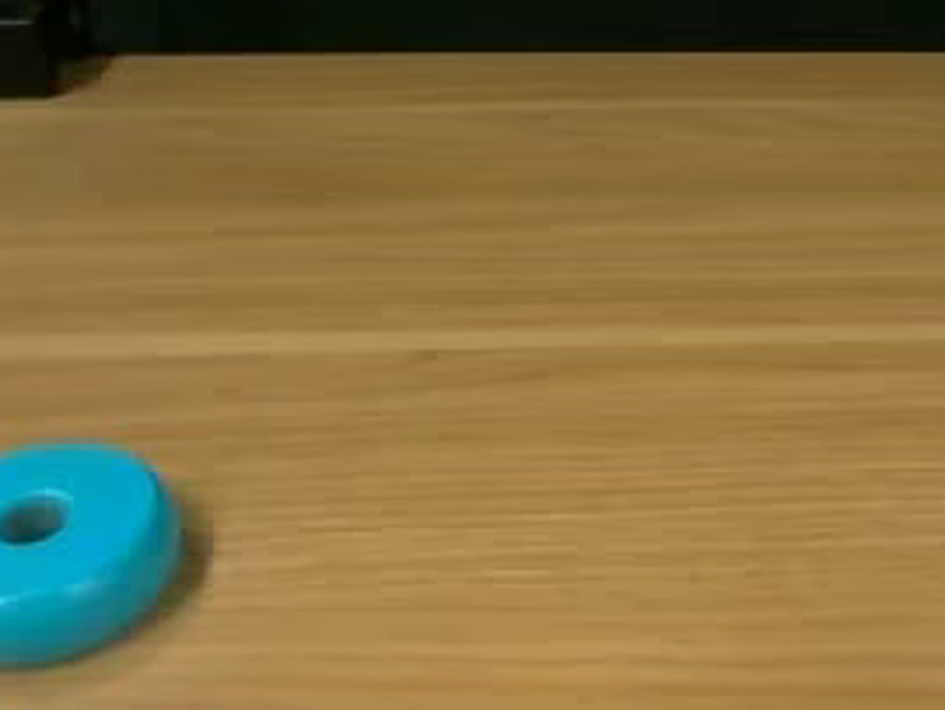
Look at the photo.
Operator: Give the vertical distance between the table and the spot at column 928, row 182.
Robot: 0.0 cm.
